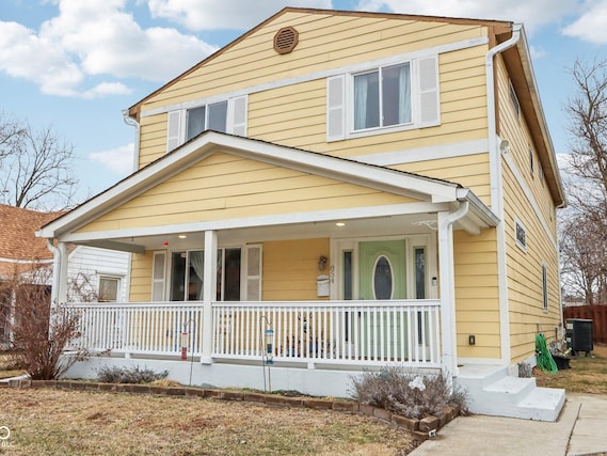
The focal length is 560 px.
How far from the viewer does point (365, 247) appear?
1005 cm

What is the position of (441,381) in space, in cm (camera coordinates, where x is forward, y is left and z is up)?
(671, -165, -184)

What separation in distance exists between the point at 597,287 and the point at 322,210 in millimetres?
32376

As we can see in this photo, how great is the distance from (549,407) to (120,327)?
6788 mm

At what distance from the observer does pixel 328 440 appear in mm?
5428

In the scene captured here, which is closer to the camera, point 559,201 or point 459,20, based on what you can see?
point 459,20

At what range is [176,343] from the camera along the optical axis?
9069 mm

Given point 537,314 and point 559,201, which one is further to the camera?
point 559,201

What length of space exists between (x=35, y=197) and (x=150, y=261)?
22241mm

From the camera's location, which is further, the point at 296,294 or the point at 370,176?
the point at 296,294

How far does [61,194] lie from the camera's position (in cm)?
3165

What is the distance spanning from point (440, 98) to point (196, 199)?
14.5 feet

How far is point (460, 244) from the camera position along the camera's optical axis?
898 cm

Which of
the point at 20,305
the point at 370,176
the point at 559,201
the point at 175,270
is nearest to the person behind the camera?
the point at 370,176

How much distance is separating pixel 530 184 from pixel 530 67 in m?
3.41

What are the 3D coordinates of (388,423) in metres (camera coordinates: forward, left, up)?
(6.13, -0.93, -2.13)

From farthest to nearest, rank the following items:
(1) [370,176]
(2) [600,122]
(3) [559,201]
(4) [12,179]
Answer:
(4) [12,179] > (2) [600,122] > (3) [559,201] > (1) [370,176]

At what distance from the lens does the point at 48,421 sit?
633 centimetres

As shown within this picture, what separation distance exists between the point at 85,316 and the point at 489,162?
23.9 ft

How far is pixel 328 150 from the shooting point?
410 inches

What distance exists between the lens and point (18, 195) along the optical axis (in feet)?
100

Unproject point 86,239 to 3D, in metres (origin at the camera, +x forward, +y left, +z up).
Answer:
(10.14, 3.90, -0.21)

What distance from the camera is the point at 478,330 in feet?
28.3
